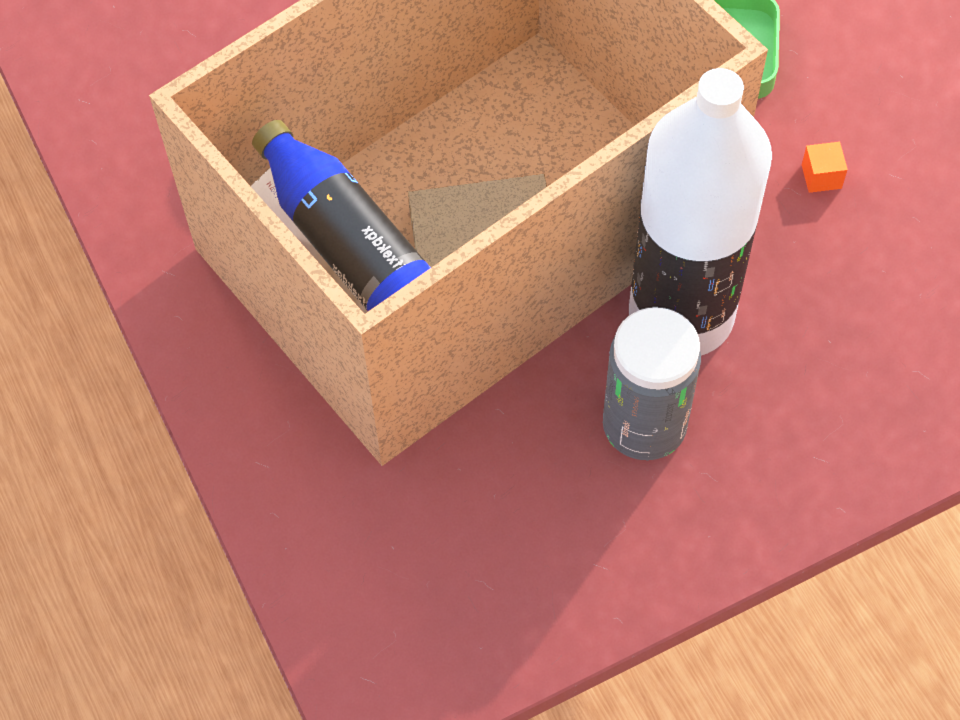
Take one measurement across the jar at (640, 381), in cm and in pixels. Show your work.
Actual span ≈ 6.6 cm
Opposite edges: (607, 375), (694, 392)
Apparent span = √((694 - 607)² + (392 - 375)²) = 89 px
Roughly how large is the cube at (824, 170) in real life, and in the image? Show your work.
Actual span ≈ 3.8 cm
Opposite edges: (821, 144), (827, 189)
Apparent span = √((827 - 821)² + (189 - 144)²) = 45 px
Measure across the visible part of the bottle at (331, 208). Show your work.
Actual span ≈ 5.6 cm
Opposite edges: (303, 233), (360, 185)
Apparent span = √((360 - 303)² + (233 - 185)²) = 75 px
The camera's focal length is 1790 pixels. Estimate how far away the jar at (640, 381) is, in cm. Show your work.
Distance from the camera = focal length × actual span / apparent span = 1790 × 6.6 / 89 = 132.7 cm
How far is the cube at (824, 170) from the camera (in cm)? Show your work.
Distance from the camera = focal length × actual span / apparent span = 1790 × 3.8 / 45 = 151.2 cm
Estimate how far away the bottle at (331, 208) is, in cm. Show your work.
Distance from the camera = focal length × actual span / apparent span = 1790 × 5.6 / 75 = 133.7 cm
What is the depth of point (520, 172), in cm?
154.1
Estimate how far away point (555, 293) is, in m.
1.398
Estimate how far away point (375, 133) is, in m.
1.549
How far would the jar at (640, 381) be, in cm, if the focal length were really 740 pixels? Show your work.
Distance from the camera = focal length × actual span / apparent span = 740 × 6.6 / 89 = 54.9 cm
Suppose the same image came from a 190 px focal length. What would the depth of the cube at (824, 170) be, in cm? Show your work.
Distance from the camera = focal length × actual span / apparent span = 190 × 3.8 / 45 = 16.0 cm
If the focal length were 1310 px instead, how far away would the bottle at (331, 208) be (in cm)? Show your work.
Distance from the camera = focal length × actual span / apparent span = 1310 × 5.6 / 75 = 97.8 cm
